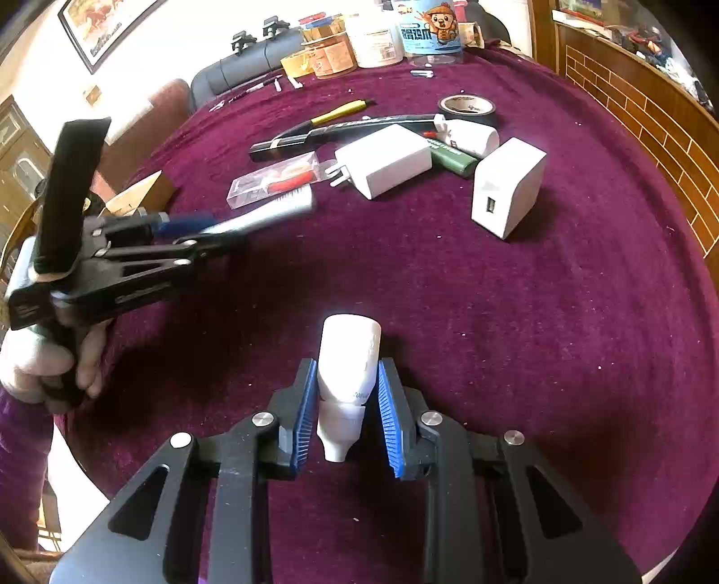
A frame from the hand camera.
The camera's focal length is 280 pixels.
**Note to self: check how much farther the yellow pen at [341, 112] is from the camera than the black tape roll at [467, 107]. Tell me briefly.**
Roughly 52 mm.

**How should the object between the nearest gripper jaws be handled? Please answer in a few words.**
Grip gently and keep upright.

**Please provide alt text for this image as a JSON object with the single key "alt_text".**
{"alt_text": "Black gripper jaws around a small white bottle on a purple-covered table with assorted items behind it"}

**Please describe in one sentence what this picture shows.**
A gripper with blue-lined jaws is positioned around a small white bottle on a table covered in dark purple cloth, while a gloved hand holds another black tool at the left and assorted small items lie farther back.

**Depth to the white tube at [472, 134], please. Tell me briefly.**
Somewhere near 157 mm.

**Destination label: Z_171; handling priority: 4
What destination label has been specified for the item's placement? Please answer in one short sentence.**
The specified destination label is Z_171.

